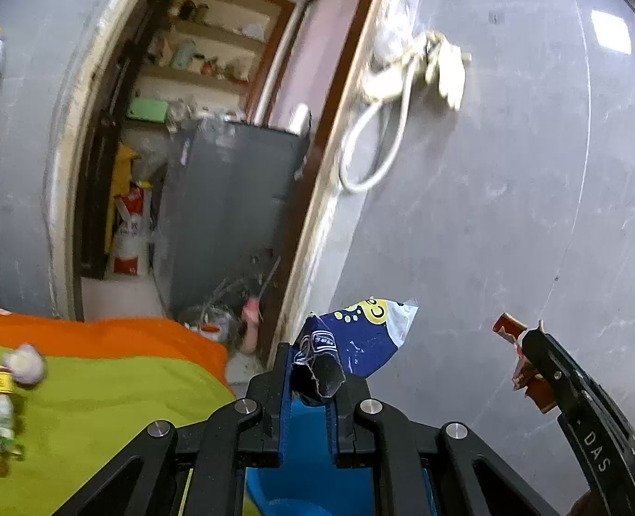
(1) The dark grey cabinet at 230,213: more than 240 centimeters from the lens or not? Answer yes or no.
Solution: no
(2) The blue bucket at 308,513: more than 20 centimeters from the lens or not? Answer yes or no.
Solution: yes
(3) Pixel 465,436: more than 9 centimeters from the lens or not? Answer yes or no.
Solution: no
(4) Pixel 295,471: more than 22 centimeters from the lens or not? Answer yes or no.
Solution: yes
